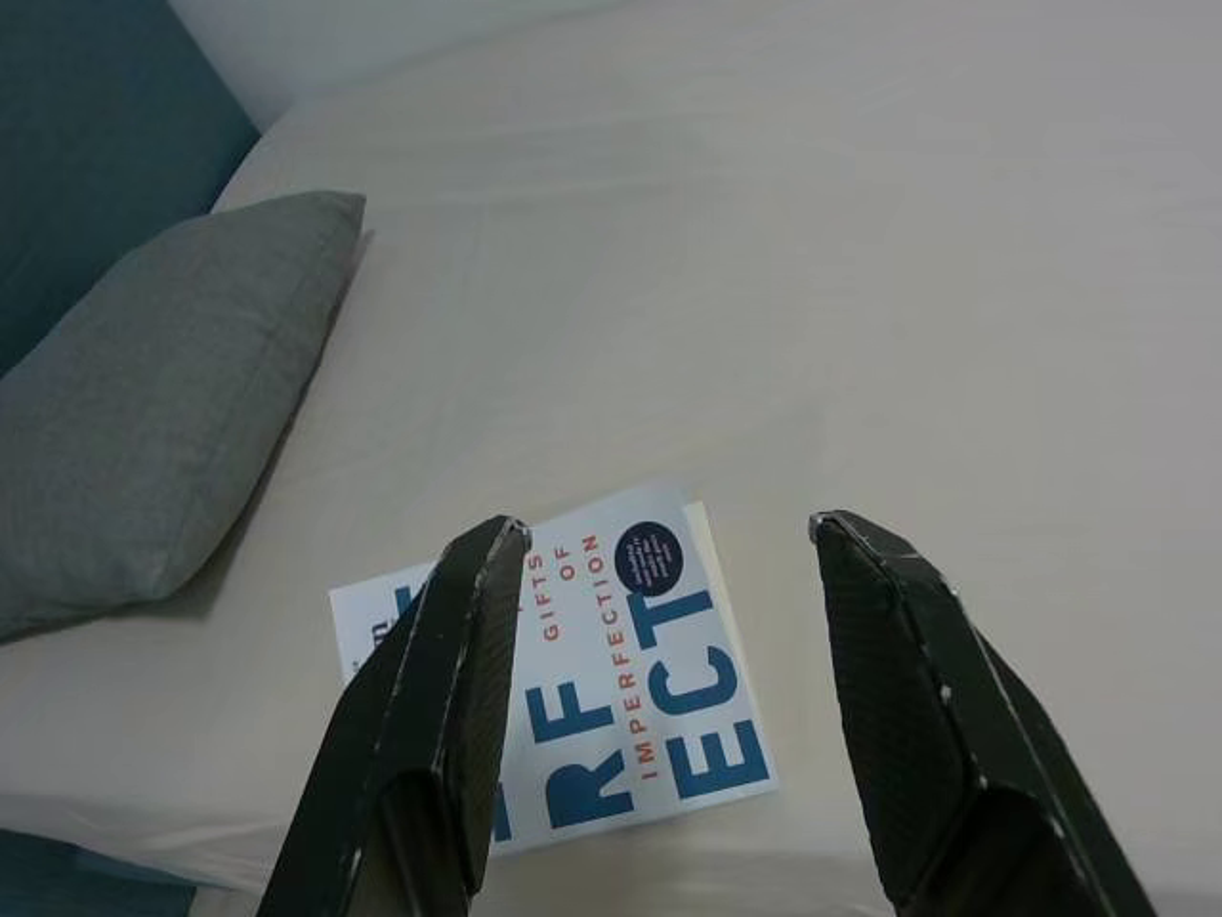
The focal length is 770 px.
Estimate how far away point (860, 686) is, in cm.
9.2
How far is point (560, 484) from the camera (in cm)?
46.2
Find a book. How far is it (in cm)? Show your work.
Location: (571, 661)
Endpoints: (557, 519), (637, 821)
Span in pixels = sqrt((637 - 557)^2 + (821 - 519)^2) = 312 px
Actual span ≈ 14.4 cm
Distance from the camera = focal length * actual span / span in pixels = 770 * 14.4 / 312 = 35.5 cm
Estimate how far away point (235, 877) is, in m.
0.49
